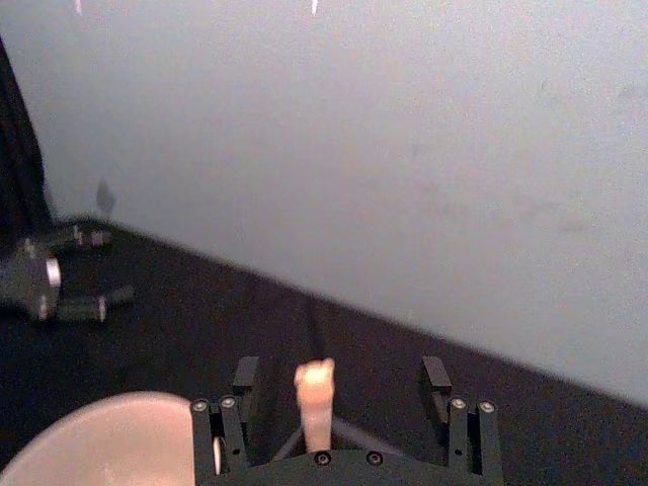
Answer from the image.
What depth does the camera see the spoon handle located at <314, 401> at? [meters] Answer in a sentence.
Seen from the camera, the spoon handle located at <314, 401> lies at a depth of 0.195 m.

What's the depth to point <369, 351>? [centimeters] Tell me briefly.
Point <369, 351> appears at a camera distance of 45.6 cm.

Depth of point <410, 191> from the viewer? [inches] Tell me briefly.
The camera sees point <410, 191> at a depth of 17.6 in.

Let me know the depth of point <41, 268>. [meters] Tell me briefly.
In camera coordinates, point <41, 268> has a depth of 0.341 m.

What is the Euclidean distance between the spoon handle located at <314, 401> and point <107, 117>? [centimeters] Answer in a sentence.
The distance of the spoon handle located at <314, 401> from point <107, 117> is about 67.0 cm.

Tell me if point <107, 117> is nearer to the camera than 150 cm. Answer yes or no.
yes

